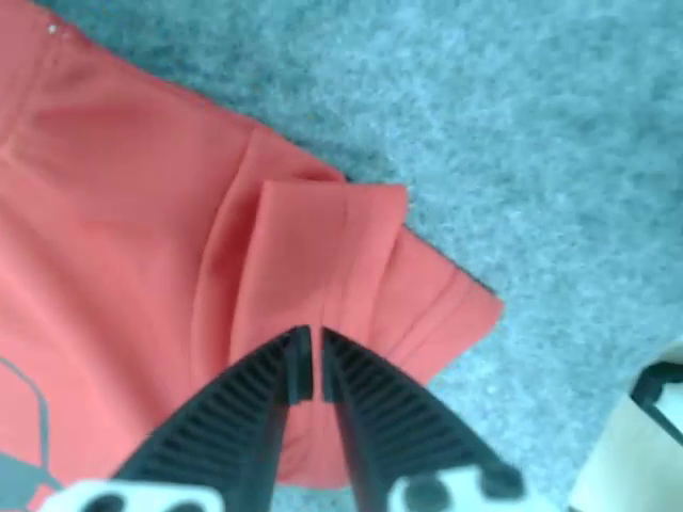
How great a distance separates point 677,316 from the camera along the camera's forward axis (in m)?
0.152

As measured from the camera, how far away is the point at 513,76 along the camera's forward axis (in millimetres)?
133

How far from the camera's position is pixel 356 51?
13.3 centimetres

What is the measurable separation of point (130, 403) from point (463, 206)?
11.9 cm

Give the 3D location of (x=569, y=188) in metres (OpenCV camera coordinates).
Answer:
(0.068, -0.020, 0.143)

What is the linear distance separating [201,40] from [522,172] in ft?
0.323

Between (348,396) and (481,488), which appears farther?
(348,396)

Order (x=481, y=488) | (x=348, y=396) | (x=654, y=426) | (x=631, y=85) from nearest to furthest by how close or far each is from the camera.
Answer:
(x=481, y=488) < (x=348, y=396) < (x=631, y=85) < (x=654, y=426)

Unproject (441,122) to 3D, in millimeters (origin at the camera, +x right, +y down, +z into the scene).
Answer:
(29, -39, 138)

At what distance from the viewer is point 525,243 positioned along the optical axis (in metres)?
0.148

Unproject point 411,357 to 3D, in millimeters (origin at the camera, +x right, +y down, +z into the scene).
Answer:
(23, 32, 152)

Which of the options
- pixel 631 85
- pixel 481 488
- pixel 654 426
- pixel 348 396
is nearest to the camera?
pixel 481 488

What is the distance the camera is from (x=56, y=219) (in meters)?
0.136

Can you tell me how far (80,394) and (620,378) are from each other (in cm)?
17.7

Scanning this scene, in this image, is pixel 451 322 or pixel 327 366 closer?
pixel 327 366

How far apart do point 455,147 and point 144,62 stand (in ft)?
0.301

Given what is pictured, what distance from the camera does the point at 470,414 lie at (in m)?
0.171

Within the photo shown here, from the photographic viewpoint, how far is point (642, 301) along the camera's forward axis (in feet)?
0.496

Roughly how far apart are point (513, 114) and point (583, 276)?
0.055 meters

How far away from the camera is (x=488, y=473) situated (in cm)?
7.8

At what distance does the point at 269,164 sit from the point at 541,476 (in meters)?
0.150

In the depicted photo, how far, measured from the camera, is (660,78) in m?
0.131

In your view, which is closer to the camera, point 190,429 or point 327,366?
point 190,429
